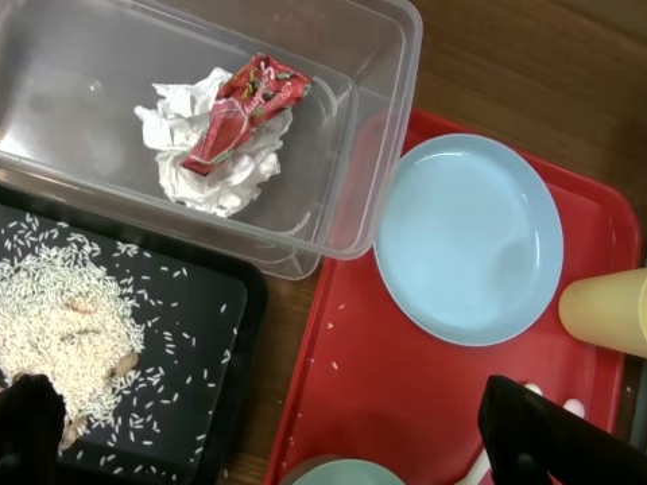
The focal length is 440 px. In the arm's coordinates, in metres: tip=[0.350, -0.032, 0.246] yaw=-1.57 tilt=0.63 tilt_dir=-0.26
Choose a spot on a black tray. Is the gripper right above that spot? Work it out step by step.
Black tray: pixel (217, 350)
Where the gripper would land: (209, 334)
Gap right in the image ≈ 0.007 m
Gap up in the image ≈ -0.012 m
Image right, in the arm's axes = (cos(yaw), sin(yaw)) = (cos(-1.57), sin(-1.57)) = (0.001, -1.000)
Image up, in the arm's axes = (-sin(yaw), cos(yaw)) = (1.000, 0.001)
Move = gap right × image right + gap up × image up = 0.007 × (0.001, -1.000) + (-0.012) × (1.000, 0.001) = (-0.012, -0.007) m
Goal = tip + move = (0.350, -0.032) + (-0.012, -0.007) = (0.338, -0.039) m
Length of the move = √((-0.012)² + (-0.007)²) = 0.014 m
Lined up (within 0.02 m)? 0.014 < 0.02, so yes
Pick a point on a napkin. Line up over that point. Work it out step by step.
Napkin: pixel (216, 193)
Where the gripper would land: (209, 334)
Gap right in the image ≈ 0.000 m
Gap up in the image ≈ 0.101 m
Image right, in the arm's axes = (cos(yaw), sin(yaw)) = (cos(-1.57), sin(-1.57)) = (0.001, -1.000)
Image up, in the arm's axes = (-sin(yaw), cos(yaw)) = (1.000, 0.001)
Move = gap right × image right + gap up × image up = 0.000 × (0.001, -1.000) + 0.101 × (1.000, 0.001) = (0.101, 0.000) m
Goal = tip + move = (0.350, -0.032) + (0.101, 0.000) = (0.451, -0.032) m
Length of the move = √(0.101² + 0.000²) = 0.101 m
Lined up before moving (within 0.02 m)? 0.101 ≥ 0.02, so no
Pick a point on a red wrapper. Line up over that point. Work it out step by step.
Red wrapper: pixel (251, 108)
Where the gripper would land: (209, 334)
Gap right in the image ≈ 0.025 m
Gap up in the image ≈ 0.171 m
Image right, in the arm's axes = (cos(yaw), sin(yaw)) = (cos(-1.57), sin(-1.57)) = (0.001, -1.000)
Image up, in the arm's axes = (-sin(yaw), cos(yaw)) = (1.000, 0.001)
Move = gap right × image right + gap up × image up = 0.025 × (0.001, -1.000) + 0.171 × (1.000, 0.001) = (0.171, -0.025) m
Goal = tip + move = (0.350, -0.032) + (0.171, -0.025) = (0.521, -0.057) m
Length of the move = √(0.171² + (-0.025)²) = 0.173 m
Lined up before moving (within 0.02 m)? 0.173 ≥ 0.02, so no
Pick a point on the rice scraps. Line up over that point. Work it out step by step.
Rice scraps: pixel (42, 317)
Where the gripper would land: (209, 334)
Gap right in the image ≈ -0.121 m
Gap up in the image ≈ 0.012 m
Image right, in the arm's axes = (cos(yaw), sin(yaw)) = (cos(-1.57), sin(-1.57)) = (0.001, -1.000)
Image up, in the arm's axes = (-sin(yaw), cos(yaw)) = (1.000, 0.001)
Move = gap right × image right + gap up × image up = -0.121 × (0.001, -1.000) + 0.012 × (1.000, 0.001) = (0.012, 0.121) m
Goal = tip + move = (0.350, -0.032) + (0.012, 0.121) = (0.362, 0.089) m
Length of the move = √(0.012² + 0.121²) = 0.122 m
Lined up before moving (within 0.02 m)? 0.122 ≥ 0.02, so no
